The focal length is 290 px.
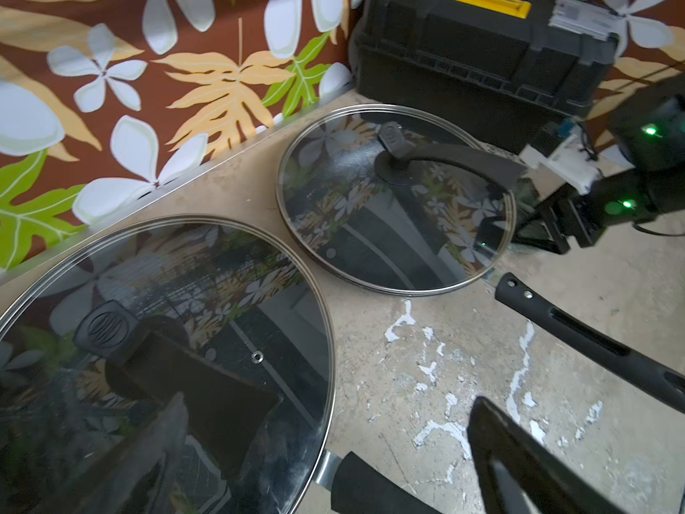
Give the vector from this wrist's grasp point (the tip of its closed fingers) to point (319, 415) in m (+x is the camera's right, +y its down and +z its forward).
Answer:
(-0.016, 0.073, 0.142)

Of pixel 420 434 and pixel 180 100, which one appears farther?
pixel 180 100

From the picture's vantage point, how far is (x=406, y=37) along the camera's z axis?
510mm

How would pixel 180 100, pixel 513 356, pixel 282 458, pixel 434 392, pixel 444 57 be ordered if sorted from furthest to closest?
pixel 444 57
pixel 180 100
pixel 513 356
pixel 434 392
pixel 282 458

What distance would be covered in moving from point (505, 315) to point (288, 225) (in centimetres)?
30.8

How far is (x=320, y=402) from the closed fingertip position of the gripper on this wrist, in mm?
162

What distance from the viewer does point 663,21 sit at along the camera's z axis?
486mm

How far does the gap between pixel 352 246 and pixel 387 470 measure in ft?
0.716

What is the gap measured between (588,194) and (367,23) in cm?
44.7

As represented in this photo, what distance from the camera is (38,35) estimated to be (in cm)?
28.4

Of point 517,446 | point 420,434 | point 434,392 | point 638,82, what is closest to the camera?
point 517,446

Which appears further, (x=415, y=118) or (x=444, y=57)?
(x=444, y=57)

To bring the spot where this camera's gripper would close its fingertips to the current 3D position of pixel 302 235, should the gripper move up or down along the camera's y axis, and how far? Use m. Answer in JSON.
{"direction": "up", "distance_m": 0.072}

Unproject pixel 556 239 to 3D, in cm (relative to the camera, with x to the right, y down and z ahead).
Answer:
(27.6, -2.2, 38.5)

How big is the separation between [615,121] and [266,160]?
46.5cm

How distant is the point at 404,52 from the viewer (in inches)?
20.59

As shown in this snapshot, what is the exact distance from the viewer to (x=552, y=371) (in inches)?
14.40

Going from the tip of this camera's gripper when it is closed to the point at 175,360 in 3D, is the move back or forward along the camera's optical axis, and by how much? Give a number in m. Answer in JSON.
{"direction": "forward", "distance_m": 0.087}

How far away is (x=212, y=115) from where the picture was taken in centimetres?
48.2

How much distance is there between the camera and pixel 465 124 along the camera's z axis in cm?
57.3

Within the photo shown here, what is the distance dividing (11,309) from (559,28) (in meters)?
0.748

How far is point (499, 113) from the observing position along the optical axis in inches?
20.76

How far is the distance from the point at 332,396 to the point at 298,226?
0.174m

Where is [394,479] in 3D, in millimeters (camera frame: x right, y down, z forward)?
(51, 210, 295)

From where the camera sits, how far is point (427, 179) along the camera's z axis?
35.8 cm

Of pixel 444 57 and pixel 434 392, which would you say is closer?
pixel 434 392

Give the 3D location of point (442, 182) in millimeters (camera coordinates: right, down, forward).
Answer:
(122, -86, 359)
